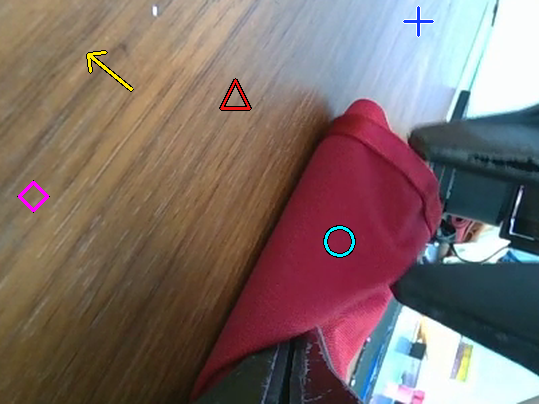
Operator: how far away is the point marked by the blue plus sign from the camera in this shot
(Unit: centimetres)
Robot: 24.7 cm
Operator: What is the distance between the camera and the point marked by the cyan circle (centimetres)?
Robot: 13.0 cm
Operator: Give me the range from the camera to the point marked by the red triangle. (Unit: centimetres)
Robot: 10.1 cm
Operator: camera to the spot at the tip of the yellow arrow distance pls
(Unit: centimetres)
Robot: 6.6 cm
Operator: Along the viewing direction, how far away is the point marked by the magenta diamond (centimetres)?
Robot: 6.3 cm
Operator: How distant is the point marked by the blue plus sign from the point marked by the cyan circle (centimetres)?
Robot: 15.9 cm
